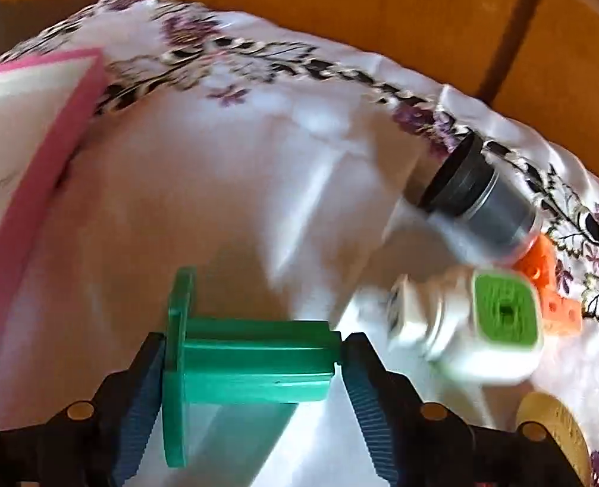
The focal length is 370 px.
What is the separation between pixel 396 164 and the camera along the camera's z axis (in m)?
0.23

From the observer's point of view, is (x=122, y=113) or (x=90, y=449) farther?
(x=122, y=113)

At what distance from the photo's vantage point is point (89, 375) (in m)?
0.13

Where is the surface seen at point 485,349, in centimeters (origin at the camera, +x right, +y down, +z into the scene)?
(7.6, 4.2, 13.0)

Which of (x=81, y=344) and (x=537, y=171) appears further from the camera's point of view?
(x=537, y=171)

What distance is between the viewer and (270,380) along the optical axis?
0.12 metres

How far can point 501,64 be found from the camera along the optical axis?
12.24 inches

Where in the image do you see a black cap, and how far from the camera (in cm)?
[473,192], 17.2 cm

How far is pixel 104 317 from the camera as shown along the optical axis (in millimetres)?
143

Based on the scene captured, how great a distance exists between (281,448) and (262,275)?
7.9 cm

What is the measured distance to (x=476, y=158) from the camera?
173 mm

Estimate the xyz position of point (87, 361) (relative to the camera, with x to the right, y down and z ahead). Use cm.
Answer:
(-8.8, 5.1, 13.0)

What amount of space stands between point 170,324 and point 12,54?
14.96 inches

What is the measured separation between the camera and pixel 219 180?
0.647 ft

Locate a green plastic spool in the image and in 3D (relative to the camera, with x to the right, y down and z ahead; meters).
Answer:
[245, 362], at (-0.017, 0.038, 0.113)

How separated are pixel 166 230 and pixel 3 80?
223 mm

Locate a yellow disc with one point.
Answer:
(555, 427)

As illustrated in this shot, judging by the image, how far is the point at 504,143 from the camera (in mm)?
273

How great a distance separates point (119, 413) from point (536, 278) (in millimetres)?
211

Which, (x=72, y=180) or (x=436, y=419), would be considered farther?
(x=72, y=180)
